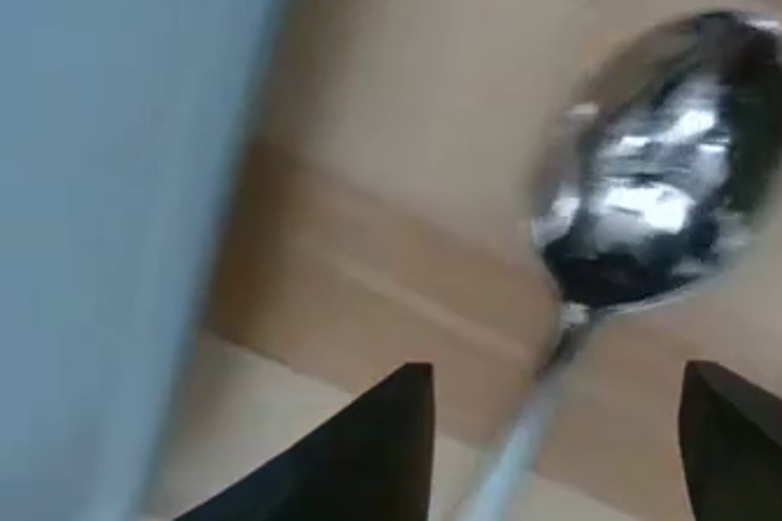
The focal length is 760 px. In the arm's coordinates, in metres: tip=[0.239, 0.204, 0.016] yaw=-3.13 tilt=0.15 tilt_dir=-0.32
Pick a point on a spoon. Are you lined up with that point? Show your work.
Spoon: pixel (666, 159)
Spot straight below the gripper: (562, 305)
Error right in the picture: about 0.016 m
Error up in the picture: about 0.030 m
Picture right, in the arm's axes = (cos(yaw), sin(yaw)) = (cos(-3.13), sin(-3.13)) = (-1.000, -0.012)
Picture up, in the arm's axes = (-sin(yaw), cos(yaw)) = (0.012, -1.000)
Move = error right * picture right + error up * picture up = 0.016 * (-1.000, -0.012) + 0.030 * (0.012, -1.000) = (-0.016, -0.030) m
Goal = tip + move = (0.239, 0.204) + (-0.016, -0.030) = (0.223, 0.174) m
Length of the move = sqrt((-0.016)^2 + (-0.030)^2) = 0.034 m
Lined up (within 0.02 m)? 0.034 >= 0.02, so no
